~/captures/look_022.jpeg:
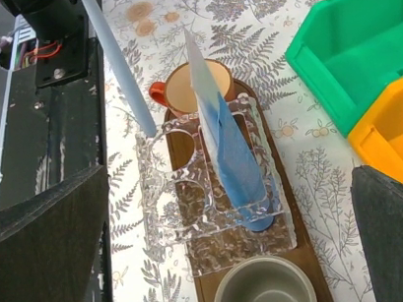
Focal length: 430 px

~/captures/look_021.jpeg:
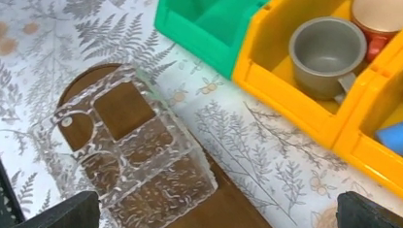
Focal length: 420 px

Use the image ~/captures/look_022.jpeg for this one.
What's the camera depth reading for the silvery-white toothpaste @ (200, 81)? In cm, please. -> It's about 24.8 centimetres away.
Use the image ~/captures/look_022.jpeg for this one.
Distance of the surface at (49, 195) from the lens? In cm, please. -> Roughly 11.6 centimetres.
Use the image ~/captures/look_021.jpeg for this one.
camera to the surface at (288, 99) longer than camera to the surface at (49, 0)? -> no
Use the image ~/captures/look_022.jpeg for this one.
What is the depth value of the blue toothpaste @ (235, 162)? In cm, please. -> About 24.7 centimetres from the camera.
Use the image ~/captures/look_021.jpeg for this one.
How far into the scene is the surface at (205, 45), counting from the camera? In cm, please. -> 43.0 centimetres from the camera.
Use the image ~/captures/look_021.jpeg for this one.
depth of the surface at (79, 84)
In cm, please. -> The depth is 45.5 centimetres.
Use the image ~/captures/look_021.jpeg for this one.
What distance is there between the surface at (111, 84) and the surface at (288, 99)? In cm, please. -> 15.2 centimetres
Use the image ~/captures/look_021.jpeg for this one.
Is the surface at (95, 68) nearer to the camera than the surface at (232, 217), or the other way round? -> The surface at (232, 217) is the nearer one.
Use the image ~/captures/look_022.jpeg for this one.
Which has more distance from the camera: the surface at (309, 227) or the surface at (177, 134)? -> The surface at (177, 134) is more distant.
